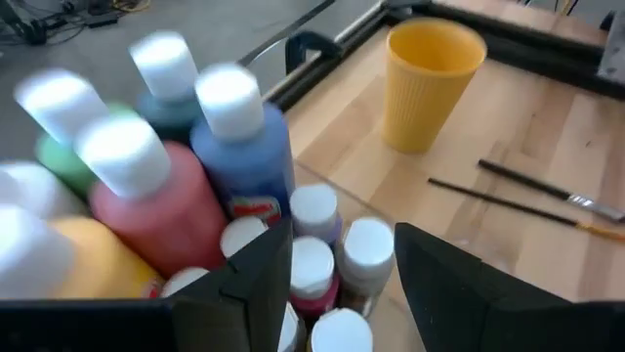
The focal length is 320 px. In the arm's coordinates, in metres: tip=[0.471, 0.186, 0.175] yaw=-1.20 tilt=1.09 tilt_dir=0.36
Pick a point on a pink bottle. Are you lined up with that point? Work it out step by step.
Pink bottle: pixel (152, 200)
Where the gripper would land if lowered straight down: (334, 313)
Offset right in the picture ≈ -0.081 m
Offset up in the picture ≈ 0.027 m
Picture right, in the arm's axes = (cos(yaw), sin(yaw)) = (cos(-1.20), sin(-1.20)) = (0.362, -0.932)
Picture up, in the arm's axes = (-sin(yaw), cos(yaw)) = (0.932, 0.362)
Move = offset right × picture right + offset up × picture up = -0.081 × (0.362, -0.932) + 0.027 × (0.932, 0.362) = (-0.004, 0.085) m
New position = tip + move = (0.471, 0.186) + (-0.004, 0.085) = (0.467, 0.271) m
Length of the move = √((-0.004)² + 0.085²) = 0.085 m
Lined up (within 0.02 m)? 0.085 ≥ 0.02, so no
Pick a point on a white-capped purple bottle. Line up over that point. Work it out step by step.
White-capped purple bottle: pixel (239, 141)
Where the gripper would land if lowered straight down: (334, 313)
Offset right in the picture ≈ -0.047 m
Offset up in the picture ≈ 0.057 m
Picture right, in the arm's axes = (cos(yaw), sin(yaw)) = (cos(-1.20), sin(-1.20)) = (0.362, -0.932)
Picture up, in the arm's axes = (-sin(yaw), cos(yaw)) = (0.932, 0.362)
Move = offset right × picture right + offset up × picture up = -0.047 × (0.362, -0.932) + 0.057 × (0.932, 0.362) = (0.036, 0.064) m
New position = tip + move = (0.471, 0.186) + (0.036, 0.064) = (0.507, 0.250) m
Length of the move = √(0.036² + 0.064²) = 0.073 m
Lined up already (within 0.02 m)? 0.073 ≥ 0.02, so no
